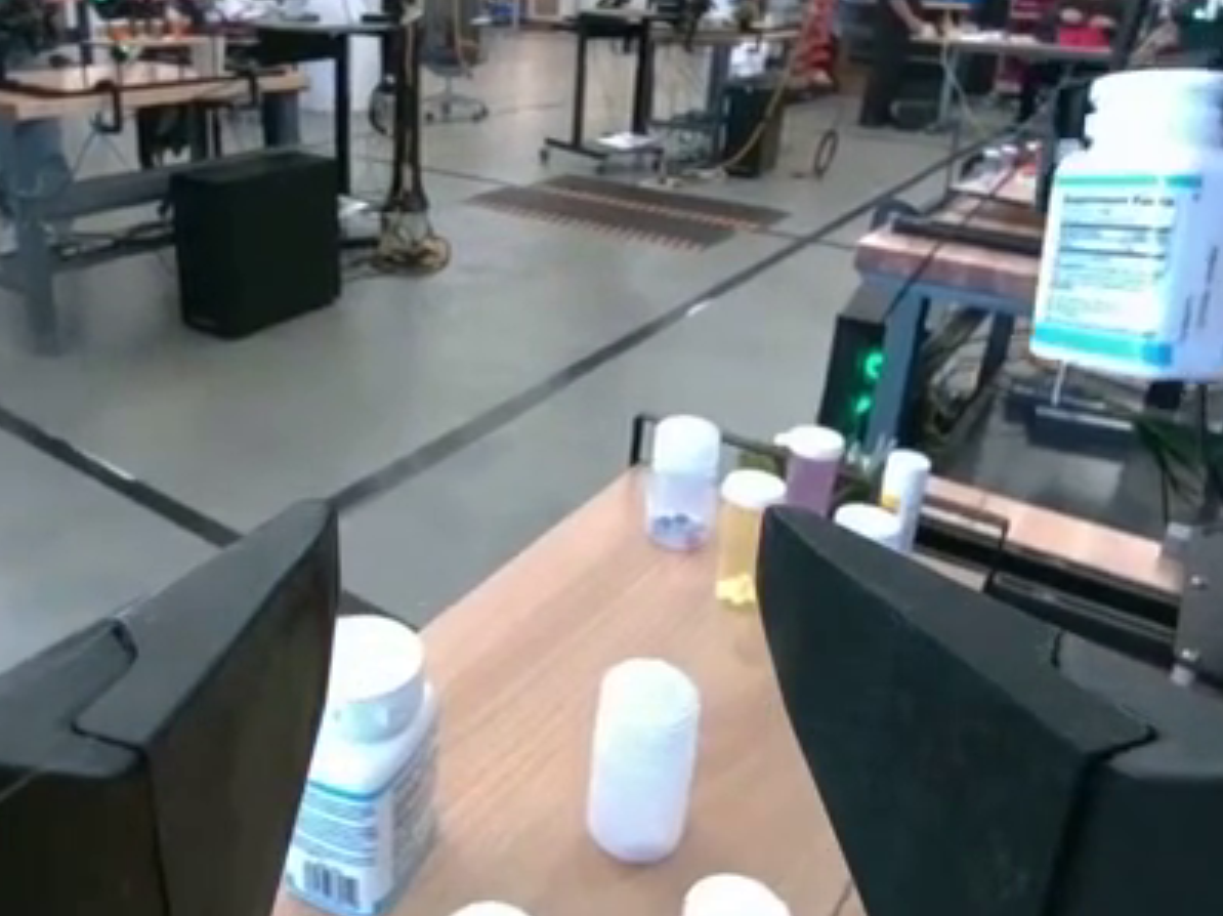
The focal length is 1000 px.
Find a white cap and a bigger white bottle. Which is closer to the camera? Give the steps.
White cap: pixel (748, 481), depth ~ 45.6 cm
Bigger white bottle: pixel (1163, 198), depth ~ 29.1 cm
Depths: 29.1 < 45.6
Answer: bigger white bottle
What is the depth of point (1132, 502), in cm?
229.7
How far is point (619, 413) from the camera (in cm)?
303.9
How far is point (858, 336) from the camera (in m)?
2.24
